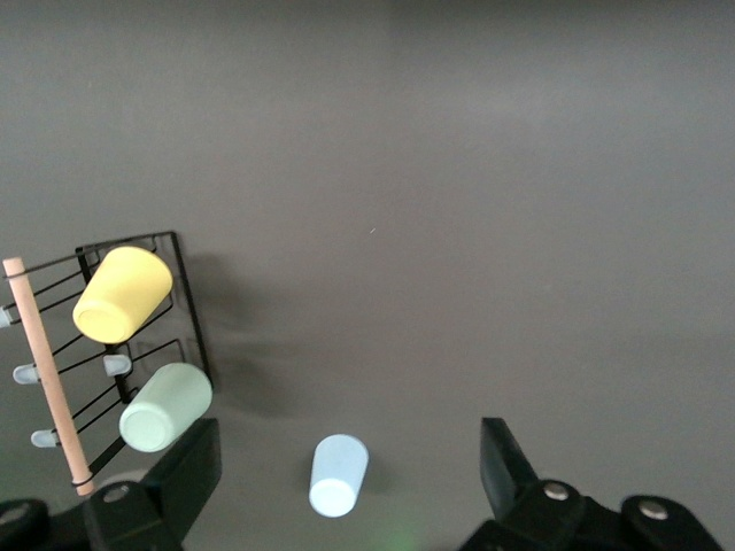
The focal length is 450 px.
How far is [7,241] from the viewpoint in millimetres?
581

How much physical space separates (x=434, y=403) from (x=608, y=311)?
0.833ft

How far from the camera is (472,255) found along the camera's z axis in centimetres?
55.2

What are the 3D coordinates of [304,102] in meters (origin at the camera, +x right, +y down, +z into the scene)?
(-0.077, -0.204, 0.516)

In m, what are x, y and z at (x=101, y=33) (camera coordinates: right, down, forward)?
(-0.311, -0.282, 0.509)

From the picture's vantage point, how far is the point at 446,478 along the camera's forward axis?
637 mm

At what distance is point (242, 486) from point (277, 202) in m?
0.426

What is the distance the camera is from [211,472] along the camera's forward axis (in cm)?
14.7

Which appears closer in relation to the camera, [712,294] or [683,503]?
[712,294]

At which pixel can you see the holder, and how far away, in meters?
(184, 301), 0.590 meters

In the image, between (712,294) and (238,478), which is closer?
(712,294)

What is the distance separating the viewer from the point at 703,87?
489 millimetres

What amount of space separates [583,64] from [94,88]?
568mm

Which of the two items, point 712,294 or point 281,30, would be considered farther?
point 712,294

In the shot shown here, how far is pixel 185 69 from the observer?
0.514m

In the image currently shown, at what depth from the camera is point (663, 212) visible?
1.727 feet

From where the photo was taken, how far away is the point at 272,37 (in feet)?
1.641

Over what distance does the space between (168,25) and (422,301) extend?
44.1 centimetres
